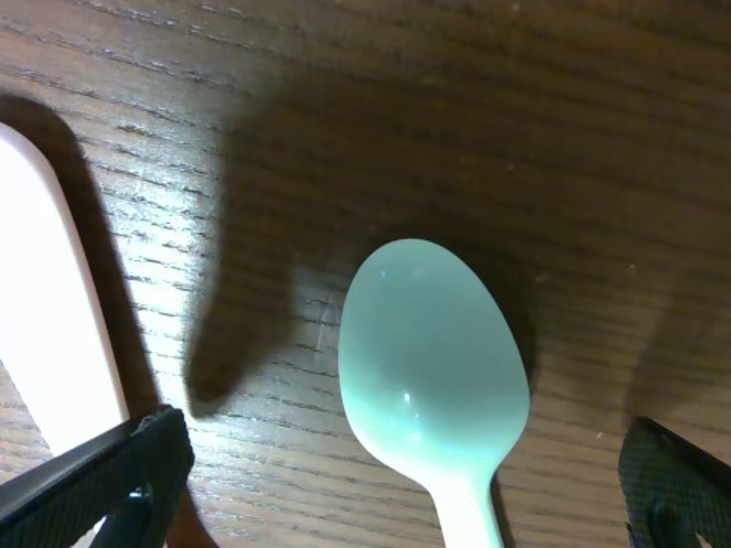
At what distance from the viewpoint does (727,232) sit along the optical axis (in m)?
0.079

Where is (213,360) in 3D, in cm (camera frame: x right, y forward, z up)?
(-2.9, 9.8, -1.7)

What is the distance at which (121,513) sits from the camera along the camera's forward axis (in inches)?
3.24

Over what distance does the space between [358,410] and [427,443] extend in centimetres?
1.5

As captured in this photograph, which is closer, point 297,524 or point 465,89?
point 465,89

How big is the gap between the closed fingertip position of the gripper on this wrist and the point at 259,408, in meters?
0.030

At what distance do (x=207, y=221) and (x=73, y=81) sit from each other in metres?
0.028

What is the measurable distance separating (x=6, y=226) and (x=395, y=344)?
2.54 inches

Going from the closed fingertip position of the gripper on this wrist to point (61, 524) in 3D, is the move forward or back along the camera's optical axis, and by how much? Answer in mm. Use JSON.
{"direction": "back", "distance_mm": 30}

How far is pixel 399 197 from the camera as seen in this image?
8.1cm

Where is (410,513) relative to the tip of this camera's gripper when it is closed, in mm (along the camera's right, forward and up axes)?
(4, 19, -21)

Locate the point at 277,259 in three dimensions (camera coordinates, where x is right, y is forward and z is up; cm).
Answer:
(-1.5, 8.8, 0.3)

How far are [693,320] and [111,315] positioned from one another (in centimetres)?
10.8

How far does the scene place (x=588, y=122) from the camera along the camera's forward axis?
7.4cm

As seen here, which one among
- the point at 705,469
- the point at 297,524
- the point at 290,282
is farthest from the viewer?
the point at 297,524

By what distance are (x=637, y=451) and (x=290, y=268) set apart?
0.230ft

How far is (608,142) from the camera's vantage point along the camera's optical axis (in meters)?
0.075

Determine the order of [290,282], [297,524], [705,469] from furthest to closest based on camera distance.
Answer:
[297,524]
[290,282]
[705,469]

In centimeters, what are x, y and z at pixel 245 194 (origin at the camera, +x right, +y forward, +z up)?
(-2.0, 8.3, 1.3)

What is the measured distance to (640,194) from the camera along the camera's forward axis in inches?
3.06

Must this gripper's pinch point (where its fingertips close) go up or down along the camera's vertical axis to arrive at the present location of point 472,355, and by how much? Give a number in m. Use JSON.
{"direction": "up", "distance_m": 0.020}

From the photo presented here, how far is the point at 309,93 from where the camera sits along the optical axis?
75mm

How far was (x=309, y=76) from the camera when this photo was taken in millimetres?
74

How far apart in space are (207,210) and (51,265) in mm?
27

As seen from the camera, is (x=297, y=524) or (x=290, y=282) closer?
(x=290, y=282)

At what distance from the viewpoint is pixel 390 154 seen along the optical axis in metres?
0.078

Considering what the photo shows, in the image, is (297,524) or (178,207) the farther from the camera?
(297,524)
